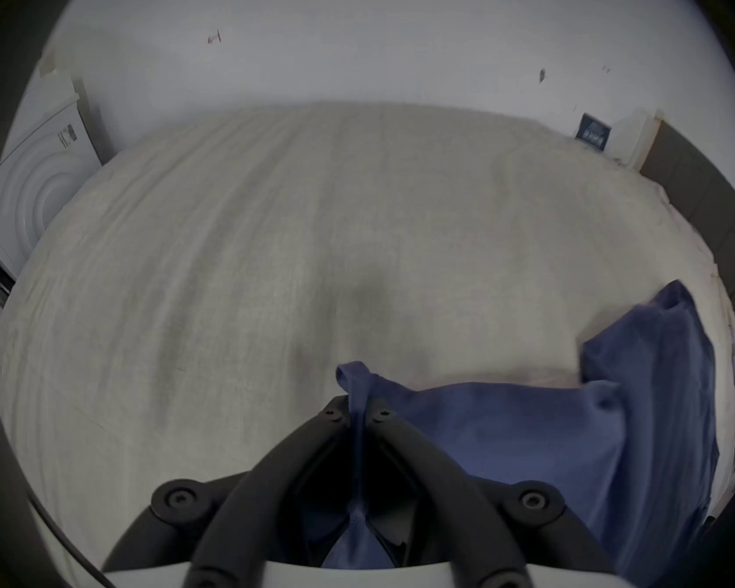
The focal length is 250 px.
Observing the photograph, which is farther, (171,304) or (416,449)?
(171,304)

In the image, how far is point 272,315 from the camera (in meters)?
0.16

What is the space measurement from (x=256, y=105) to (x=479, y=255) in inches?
31.02

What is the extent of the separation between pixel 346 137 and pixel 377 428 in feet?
1.26

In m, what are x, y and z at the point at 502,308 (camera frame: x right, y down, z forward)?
(0.099, 0.011, 0.165)

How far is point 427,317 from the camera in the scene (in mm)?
161

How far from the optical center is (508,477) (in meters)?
0.10

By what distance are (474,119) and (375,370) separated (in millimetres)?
611

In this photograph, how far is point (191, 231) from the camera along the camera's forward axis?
206mm

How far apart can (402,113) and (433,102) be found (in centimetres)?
25.3

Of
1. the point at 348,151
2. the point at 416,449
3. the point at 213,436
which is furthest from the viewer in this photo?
the point at 348,151

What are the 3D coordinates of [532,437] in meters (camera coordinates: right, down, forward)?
(0.099, 0.086, 0.112)

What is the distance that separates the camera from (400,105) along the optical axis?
49.1 cm

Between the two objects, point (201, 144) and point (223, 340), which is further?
point (201, 144)

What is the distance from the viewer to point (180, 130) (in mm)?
471

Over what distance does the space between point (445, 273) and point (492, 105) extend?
0.75 metres

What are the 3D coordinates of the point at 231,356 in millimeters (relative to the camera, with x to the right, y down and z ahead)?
(-87, 40, 141)

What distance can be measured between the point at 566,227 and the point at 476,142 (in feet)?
0.74

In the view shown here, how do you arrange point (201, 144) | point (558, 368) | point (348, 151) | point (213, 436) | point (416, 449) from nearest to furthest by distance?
1. point (416, 449)
2. point (213, 436)
3. point (558, 368)
4. point (348, 151)
5. point (201, 144)

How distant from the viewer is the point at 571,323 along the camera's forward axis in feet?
0.52

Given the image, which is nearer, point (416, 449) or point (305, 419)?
point (416, 449)

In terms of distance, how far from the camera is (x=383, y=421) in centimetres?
8.4

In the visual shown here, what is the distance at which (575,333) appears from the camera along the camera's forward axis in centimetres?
15.5
